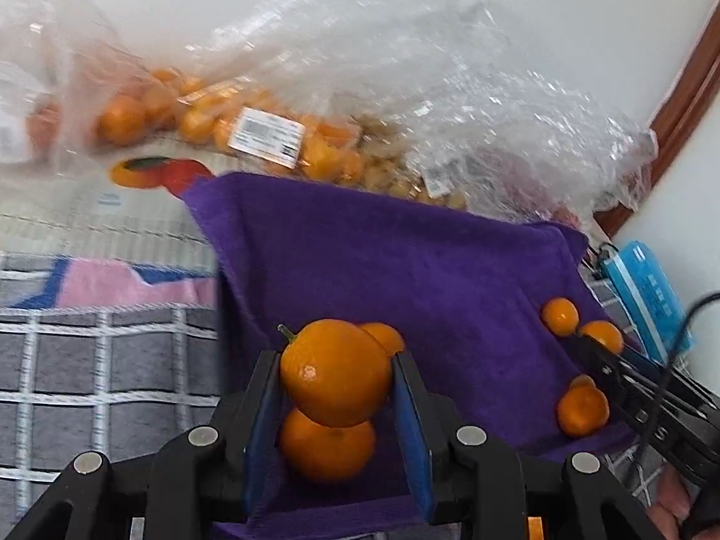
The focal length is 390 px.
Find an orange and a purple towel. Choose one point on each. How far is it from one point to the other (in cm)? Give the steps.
Orange: pixel (333, 367), depth ≈ 10.4 cm
Purple towel: pixel (463, 284), depth ≈ 29.8 cm
Offset across the image ≈ 10.2 cm
Depth offset = 29.8 - 10.4 = 19.4 cm
Distance = √(offset across the image² + depth offset²) = √(10.2² + 19.4²) = 21.9 cm
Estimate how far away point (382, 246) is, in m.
0.288
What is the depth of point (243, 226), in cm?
22.4
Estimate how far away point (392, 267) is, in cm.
28.2
